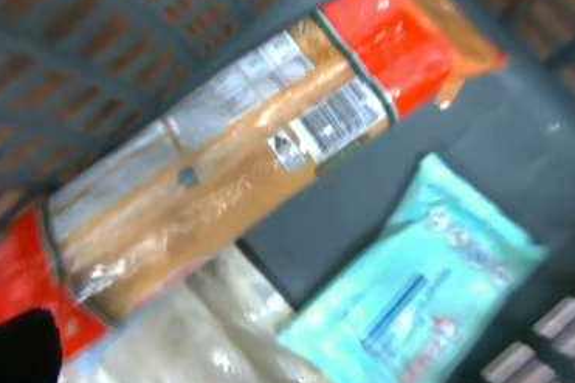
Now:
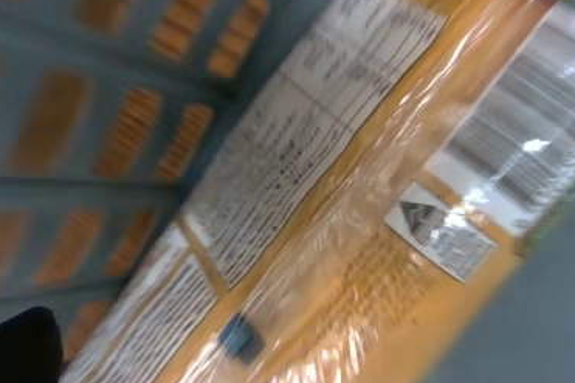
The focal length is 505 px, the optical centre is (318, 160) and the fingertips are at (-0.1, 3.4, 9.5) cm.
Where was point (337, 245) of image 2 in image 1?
[244, 146]
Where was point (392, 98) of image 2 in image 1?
[284, 92]
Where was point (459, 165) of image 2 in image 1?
[302, 127]
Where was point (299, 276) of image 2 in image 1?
[223, 156]
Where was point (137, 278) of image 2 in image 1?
[128, 142]
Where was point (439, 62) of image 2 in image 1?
[307, 84]
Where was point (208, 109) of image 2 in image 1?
[187, 65]
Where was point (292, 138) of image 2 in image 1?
[234, 96]
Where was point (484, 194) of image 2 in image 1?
[308, 141]
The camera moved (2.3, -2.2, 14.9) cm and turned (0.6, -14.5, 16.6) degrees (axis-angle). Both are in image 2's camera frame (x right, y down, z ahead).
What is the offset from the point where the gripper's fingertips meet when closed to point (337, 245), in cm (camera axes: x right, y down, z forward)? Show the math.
Match in image 1: (244, 146)
Lens distortion: small
Corrected for the turn = (244, 146) rotated by (-0.6, 14.5, -16.6) degrees = (371, 154)
Disparity in y = 154 - 245 = -91 px
Pixels from centre = 154 - 160 = -6 px
Depth = (focal length × move down - pixels from centre × move ahead) / disparity = (505 × (-2.2) - (-6) × 14.9) / (-91) = (-1111 - (-89.4)) / (-91) = -1021.6 / (-91) = 11.2 cm
Right of the camera = (x - centre x) × depth / focal length = (337 - 318) × 11.2 / 505 = 0.4 cm
Down from the camera = (y - centre y) × depth / focal length = (245 - 160) × 11.2 / 505 = 1.9 cm
From the fingertips = (right, down, depth) - fingertips = (0.4, 1.9, 11.2) - (-0.1, 3.4, 9.5) = (0.5, -1.5, 1.7) cm
Is that point where the fingertips would close? no
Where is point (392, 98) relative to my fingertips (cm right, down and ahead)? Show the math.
Match in image 1: (284, 92)
Lens distortion: small
Corrected for the turn = (284, 92) rotated by (-0.6, 14.5, -16.6) degrees = (393, 91)
Disparity in y = 91 - 98 = -7 px, too small to triangulate
Depth by eye ≈ 11.8 cm
Right of the camera = (x - centre x) × depth / focal length = (392 - 318) × 11.8 / 505 = 1.7 cm
Down from the camera = (y - centre y) × depth / focal length = (98 - 160) × 11.8 / 505 = -1.4 cm
From the fingertips = (right, down, depth) - fingertips = (1.7, -1.4, 11.8) - (-0.1, 3.4, 9.5) = (1.8, -4.8, 2.3) cm
Is that point where the fingertips would close? no
